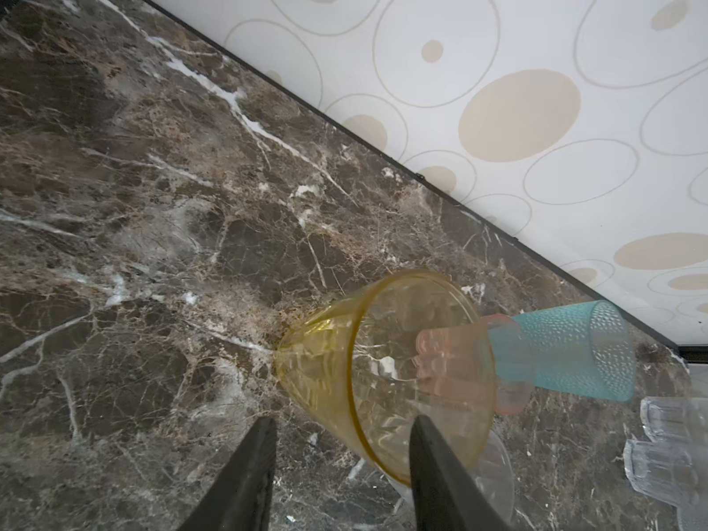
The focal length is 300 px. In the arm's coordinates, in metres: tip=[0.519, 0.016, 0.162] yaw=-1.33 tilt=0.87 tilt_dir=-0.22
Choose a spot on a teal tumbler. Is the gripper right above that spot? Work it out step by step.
Teal tumbler: at (577, 336)
Going straight down, the gripper lands at: (246, 395)
Gap right in the picture ≈ 0.248 m
Gap up in the picture ≈ 0.039 m
Picture right, in the arm's axes = (cos(yaw), sin(yaw)) = (cos(-1.33), sin(-1.33)) = (0.238, -0.971)
Picture up, in the arm's axes = (-sin(yaw), cos(yaw)) = (0.971, 0.238)
Move = gap right · picture right + gap up · picture up = 0.248 · (0.238, -0.971) + 0.039 · (0.971, 0.238) = (0.097, -0.232) m
New position = tip + move = (0.519, 0.016) + (0.097, -0.232) = (0.616, -0.216) m
Length of the move = √(0.097² + (-0.232)²) = 0.251 m
Lined up (within 0.02 m)? 0.251 ≥ 0.02, so no
